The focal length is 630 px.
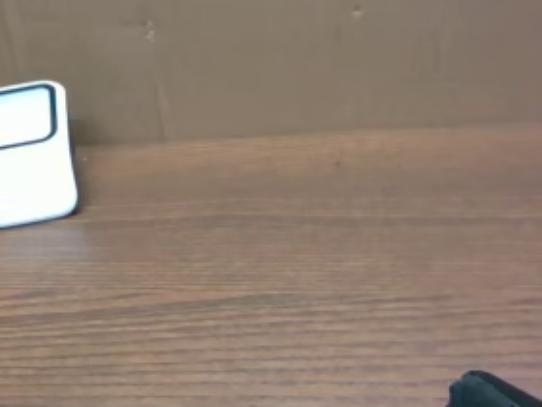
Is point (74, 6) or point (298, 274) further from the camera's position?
point (74, 6)

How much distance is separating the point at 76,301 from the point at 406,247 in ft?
0.745

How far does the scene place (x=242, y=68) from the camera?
1.980 feet

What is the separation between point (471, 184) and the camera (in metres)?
0.523

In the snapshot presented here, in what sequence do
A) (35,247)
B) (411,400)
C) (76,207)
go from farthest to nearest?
1. (76,207)
2. (35,247)
3. (411,400)

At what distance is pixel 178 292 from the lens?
41.8 cm

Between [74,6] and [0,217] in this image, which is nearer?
[0,217]

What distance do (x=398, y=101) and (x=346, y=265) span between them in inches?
9.16

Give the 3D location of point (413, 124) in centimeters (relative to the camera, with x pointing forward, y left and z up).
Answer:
(62.3, -13.0, 7.6)

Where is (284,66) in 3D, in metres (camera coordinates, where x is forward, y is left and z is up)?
(0.601, -0.011, 0.130)

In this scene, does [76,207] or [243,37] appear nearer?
[76,207]

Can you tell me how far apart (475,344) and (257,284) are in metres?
0.132

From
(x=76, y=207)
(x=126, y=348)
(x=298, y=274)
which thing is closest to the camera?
(x=126, y=348)

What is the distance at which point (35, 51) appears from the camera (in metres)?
0.603

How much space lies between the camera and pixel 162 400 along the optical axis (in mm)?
338

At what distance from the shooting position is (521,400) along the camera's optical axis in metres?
0.091

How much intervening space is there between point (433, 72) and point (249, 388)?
36.9 centimetres

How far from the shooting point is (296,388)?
343mm

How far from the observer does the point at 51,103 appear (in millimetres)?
532

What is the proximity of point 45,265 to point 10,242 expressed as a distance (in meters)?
0.056

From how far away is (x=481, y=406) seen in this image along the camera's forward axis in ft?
0.320

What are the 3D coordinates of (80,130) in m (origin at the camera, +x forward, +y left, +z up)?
(0.643, 0.204, 0.078)

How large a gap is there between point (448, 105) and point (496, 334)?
29.0 centimetres
